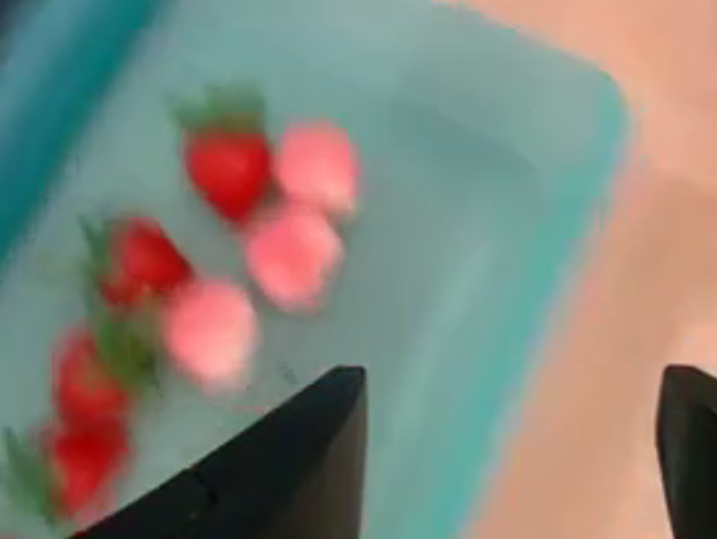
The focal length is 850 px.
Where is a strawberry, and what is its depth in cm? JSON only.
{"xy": [226, 145], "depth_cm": 29.5}
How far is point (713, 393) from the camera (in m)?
0.095
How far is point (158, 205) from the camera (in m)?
0.307
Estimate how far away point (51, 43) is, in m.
0.270
